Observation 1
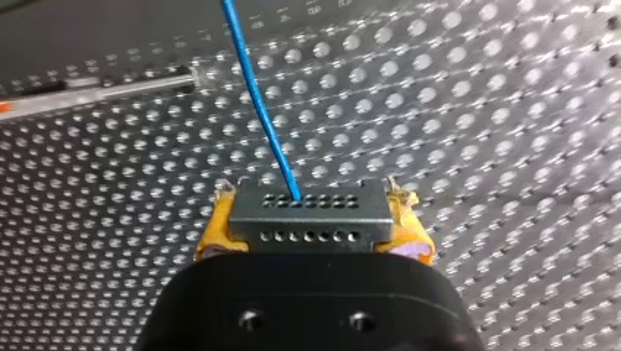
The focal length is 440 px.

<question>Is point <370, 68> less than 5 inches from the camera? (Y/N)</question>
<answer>N</answer>
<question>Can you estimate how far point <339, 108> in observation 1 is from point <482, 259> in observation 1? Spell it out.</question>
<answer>six inches</answer>
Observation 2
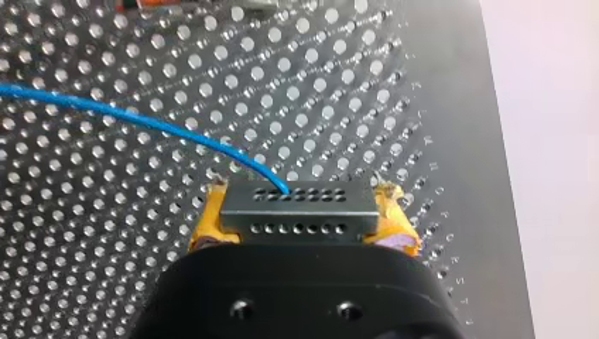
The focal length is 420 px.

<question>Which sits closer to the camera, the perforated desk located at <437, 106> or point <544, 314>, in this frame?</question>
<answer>the perforated desk located at <437, 106></answer>
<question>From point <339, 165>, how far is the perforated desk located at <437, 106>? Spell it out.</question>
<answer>three inches</answer>
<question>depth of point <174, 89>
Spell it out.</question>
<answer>thirteen inches</answer>
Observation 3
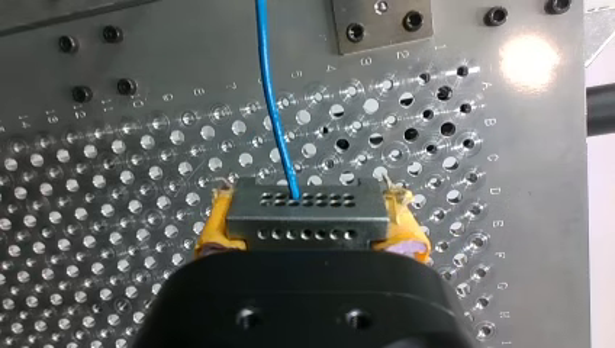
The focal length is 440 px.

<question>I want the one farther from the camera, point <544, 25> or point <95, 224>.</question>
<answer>point <95, 224></answer>
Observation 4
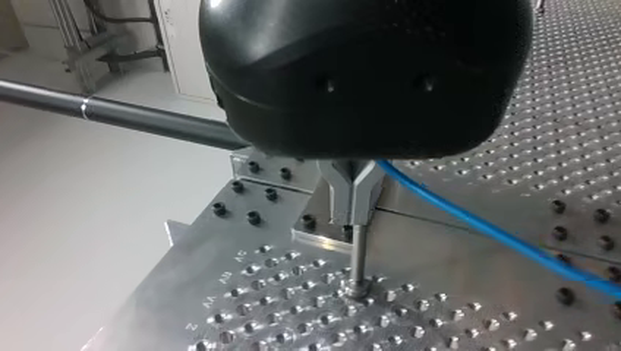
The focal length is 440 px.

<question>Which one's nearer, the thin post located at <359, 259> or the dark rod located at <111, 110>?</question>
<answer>the thin post</answer>
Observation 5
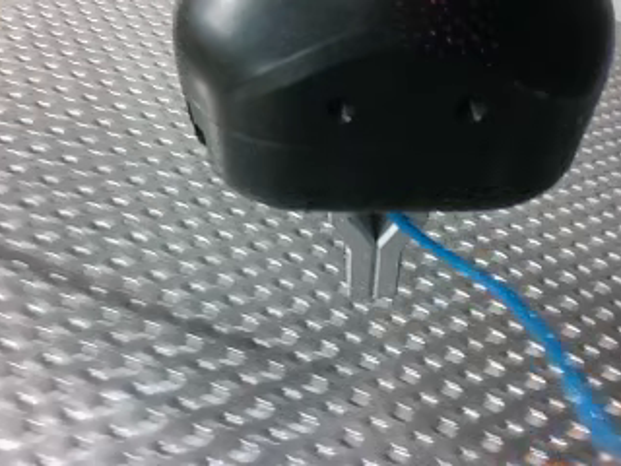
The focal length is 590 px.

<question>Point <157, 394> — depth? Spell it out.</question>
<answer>ten inches</answer>
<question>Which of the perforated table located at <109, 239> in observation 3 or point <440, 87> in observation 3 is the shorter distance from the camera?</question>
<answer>point <440, 87> in observation 3</answer>
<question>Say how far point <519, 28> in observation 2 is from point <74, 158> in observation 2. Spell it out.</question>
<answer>fifteen inches</answer>
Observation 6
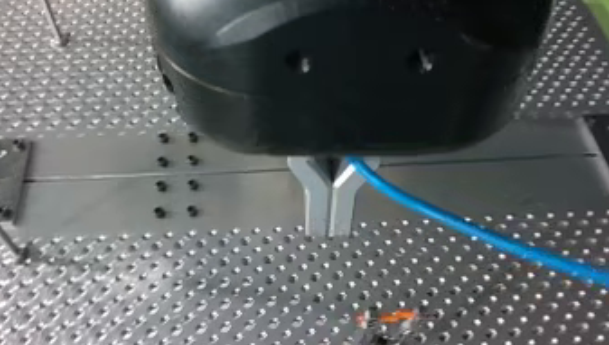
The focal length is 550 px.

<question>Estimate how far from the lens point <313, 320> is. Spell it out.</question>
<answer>eighteen inches</answer>
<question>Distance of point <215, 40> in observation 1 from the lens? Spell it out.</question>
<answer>thirteen inches</answer>
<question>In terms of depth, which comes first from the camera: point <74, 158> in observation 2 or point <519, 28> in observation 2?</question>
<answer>point <519, 28> in observation 2</answer>
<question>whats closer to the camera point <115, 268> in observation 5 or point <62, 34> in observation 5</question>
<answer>point <115, 268> in observation 5</answer>
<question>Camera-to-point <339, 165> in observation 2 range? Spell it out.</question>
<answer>fourteen inches</answer>
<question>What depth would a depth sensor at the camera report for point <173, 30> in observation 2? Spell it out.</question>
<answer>thirteen inches</answer>
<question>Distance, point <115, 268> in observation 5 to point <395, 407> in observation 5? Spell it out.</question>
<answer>six inches</answer>
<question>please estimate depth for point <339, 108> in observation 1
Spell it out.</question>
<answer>twelve inches</answer>
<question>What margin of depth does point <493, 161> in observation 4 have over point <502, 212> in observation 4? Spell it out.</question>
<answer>two inches</answer>
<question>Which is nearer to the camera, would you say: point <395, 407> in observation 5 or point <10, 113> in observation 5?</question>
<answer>point <395, 407> in observation 5</answer>
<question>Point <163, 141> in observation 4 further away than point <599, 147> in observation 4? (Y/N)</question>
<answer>Y</answer>
